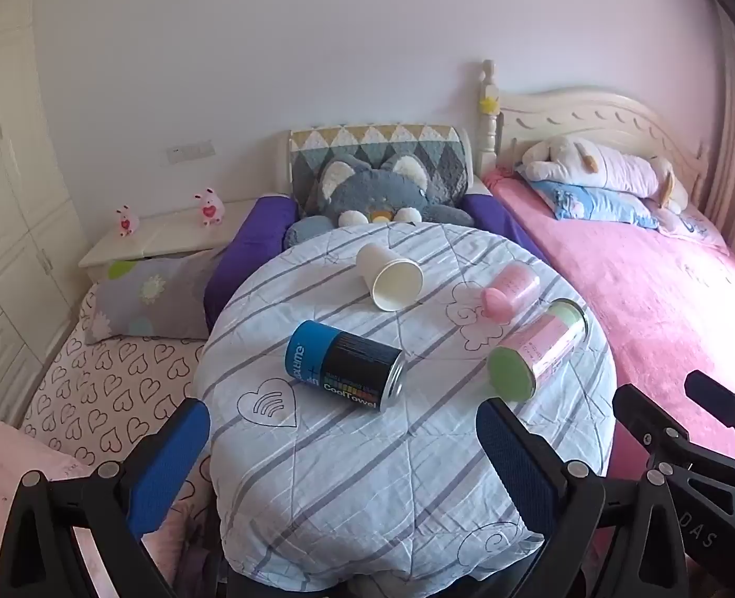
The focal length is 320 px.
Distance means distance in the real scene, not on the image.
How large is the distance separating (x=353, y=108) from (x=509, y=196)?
0.726 m

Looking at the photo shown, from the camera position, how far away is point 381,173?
1049mm

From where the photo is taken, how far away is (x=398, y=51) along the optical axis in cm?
102.7

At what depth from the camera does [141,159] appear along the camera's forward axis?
4.032 feet

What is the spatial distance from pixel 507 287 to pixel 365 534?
1.069 feet

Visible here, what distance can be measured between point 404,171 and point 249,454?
1.019 metres

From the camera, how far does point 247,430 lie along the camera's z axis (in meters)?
0.299

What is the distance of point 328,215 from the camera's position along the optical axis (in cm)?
108.1

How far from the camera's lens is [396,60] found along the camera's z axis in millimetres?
1052

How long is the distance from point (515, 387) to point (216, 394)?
33.4cm

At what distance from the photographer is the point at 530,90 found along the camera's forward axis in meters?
1.089

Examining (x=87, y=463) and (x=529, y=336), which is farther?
(x=87, y=463)

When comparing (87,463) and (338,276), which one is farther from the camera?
(87,463)

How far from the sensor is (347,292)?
1.550 ft

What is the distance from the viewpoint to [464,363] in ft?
1.194

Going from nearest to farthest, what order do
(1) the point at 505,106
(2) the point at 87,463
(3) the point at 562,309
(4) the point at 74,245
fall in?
(3) the point at 562,309 < (2) the point at 87,463 < (1) the point at 505,106 < (4) the point at 74,245

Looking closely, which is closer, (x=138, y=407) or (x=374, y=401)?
(x=374, y=401)

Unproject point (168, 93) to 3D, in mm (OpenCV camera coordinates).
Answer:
(-888, -963, 1050)

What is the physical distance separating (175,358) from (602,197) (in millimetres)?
1743

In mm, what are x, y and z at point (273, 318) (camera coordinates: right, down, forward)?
(-128, 26, 430)

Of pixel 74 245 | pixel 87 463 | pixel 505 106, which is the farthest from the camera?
pixel 74 245

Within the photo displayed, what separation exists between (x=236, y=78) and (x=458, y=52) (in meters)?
0.940

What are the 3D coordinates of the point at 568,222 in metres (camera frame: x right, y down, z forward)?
(0.729, -0.278, 0.977)
